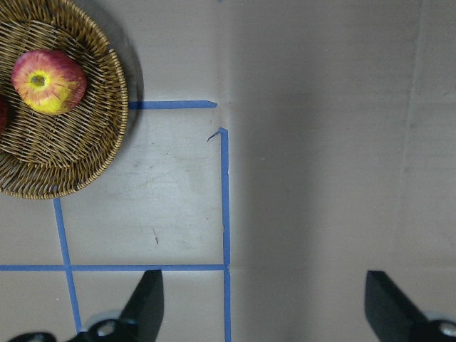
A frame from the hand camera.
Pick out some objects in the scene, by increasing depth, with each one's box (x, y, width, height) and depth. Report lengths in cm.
red yellow apple: [11, 49, 76, 66], 36.8 cm
red yellow apple: [0, 96, 9, 37], 41.4 cm
brown wicker basket: [0, 0, 128, 199], 44.2 cm

